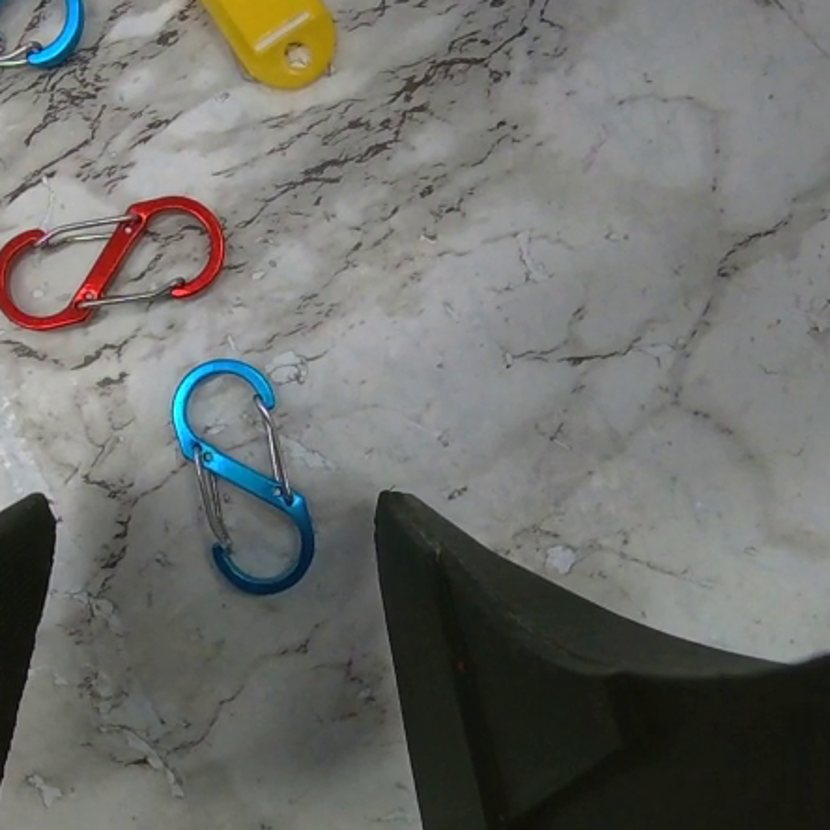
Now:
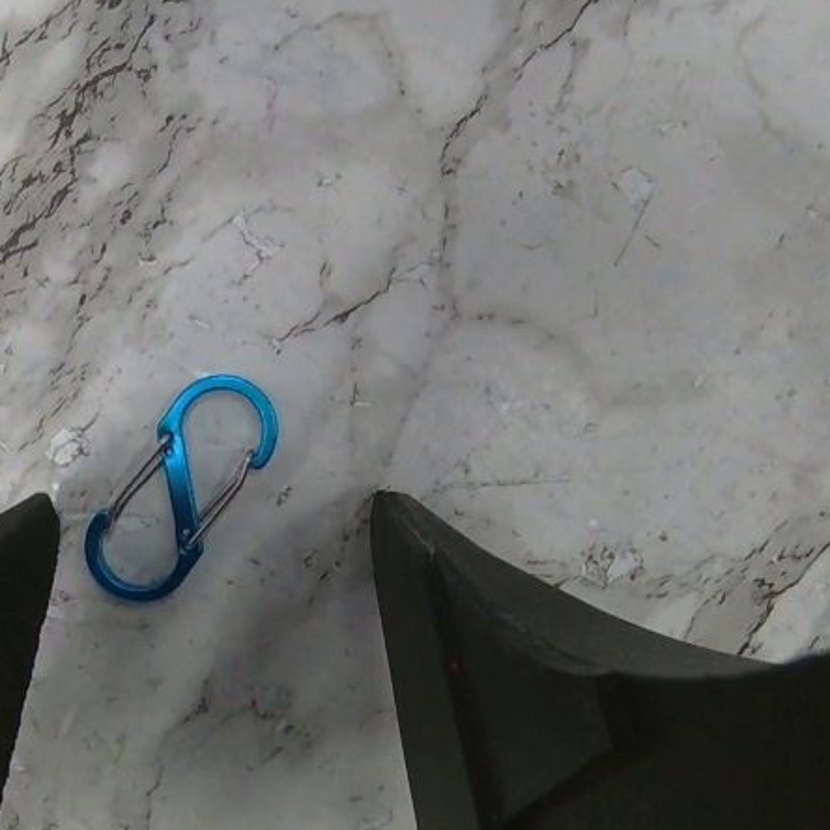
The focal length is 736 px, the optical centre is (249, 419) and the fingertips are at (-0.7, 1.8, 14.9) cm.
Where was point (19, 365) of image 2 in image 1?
[276, 279]
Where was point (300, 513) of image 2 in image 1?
[464, 514]
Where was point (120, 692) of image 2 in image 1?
[236, 603]
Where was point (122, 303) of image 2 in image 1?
[390, 265]
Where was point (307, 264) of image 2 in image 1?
[565, 301]
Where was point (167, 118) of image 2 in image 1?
[499, 122]
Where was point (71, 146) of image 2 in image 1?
[406, 110]
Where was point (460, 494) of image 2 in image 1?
[611, 559]
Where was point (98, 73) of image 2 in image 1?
[456, 57]
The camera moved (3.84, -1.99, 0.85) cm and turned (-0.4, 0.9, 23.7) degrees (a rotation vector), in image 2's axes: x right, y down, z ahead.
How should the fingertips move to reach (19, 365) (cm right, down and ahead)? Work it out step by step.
Same point in image 1: (276, 279)
Lens distortion: small
Without the rotation = (276, 279) rotated by (0.4, -0.9, -23.7) degrees = (205, 277)
Disparity in x = 205 - 19 = 186 px
Pixels from centre = 205 - 249 = -44 px
Depth = (focal length × move right - pixels from centre × move ahead) / disparity = (736 × 3.84 - (-44) × 0.85) / 186 = (2826.24 - (-37.4)) / 186 = 2863.64 / 186 = 15.4 cm
Right of the camera = (x - centre x) × depth / focal length = (19 - 249) × 15.4 / 736 = -4.8 cm
Down from the camera = (y - centre y) × depth / focal length = (365 - 419) × 15.4 / 736 = -1.1 cm
From the fingertips = (right, down, depth) - fingertips = (-4.8, -1.1, 15.4) - (-0.7, 1.8, 14.9) = (-4.1, -2.9, 0.5) cm
If I closed now, would that point be between the fingertips? no
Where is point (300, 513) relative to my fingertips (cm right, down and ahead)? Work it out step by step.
Same point in image 1: (464, 514)
Lens distortion: small
Without the rotation = (464, 514) rotated by (0.4, -0.9, -23.7) degrees = (471, 417)
Disparity in x = 471 - 300 = 171 px
Pixels from centre = 471 - 249 = 222 px
Depth = (focal length × move right - pixels from centre × move ahead) / disparity = (736 × 3.84 - 222 × 0.85) / 171 = (2826.24 - 188.7) / 171 = 2637.54 / 171 = 15.4 cm
Right of the camera = (x - centre x) × depth / focal length = (300 - 249) × 15.4 / 736 = 1.1 cm
Down from the camera = (y - centre y) × depth / focal length = (513 - 419) × 15.4 / 736 = 2.0 cm
From the fingertips = (right, down, depth) - fingertips = (1.1, 2.0, 15.4) - (-0.7, 1.8, 14.9) = (1.8, 0.2, 0.5) cm
If I closed now, would that point be between the fingertips? yes
